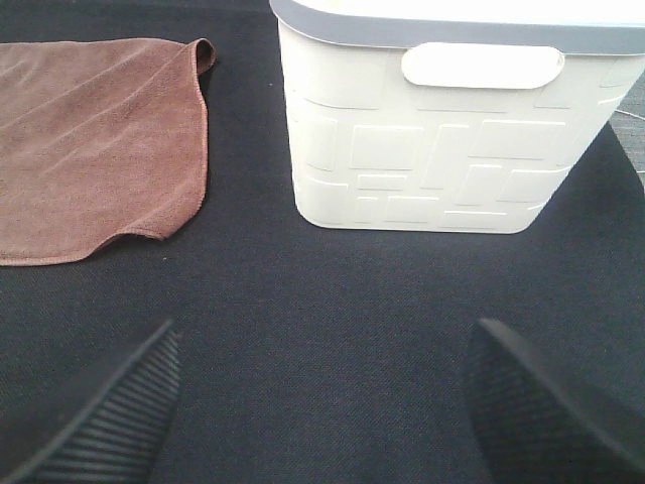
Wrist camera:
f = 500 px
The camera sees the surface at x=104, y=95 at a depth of 54 centimetres.
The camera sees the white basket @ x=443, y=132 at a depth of 34 centimetres.
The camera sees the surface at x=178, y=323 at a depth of 38 centimetres.
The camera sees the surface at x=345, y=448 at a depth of 33 centimetres.
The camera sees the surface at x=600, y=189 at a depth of 49 centimetres.
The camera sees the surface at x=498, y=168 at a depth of 37 centimetres.
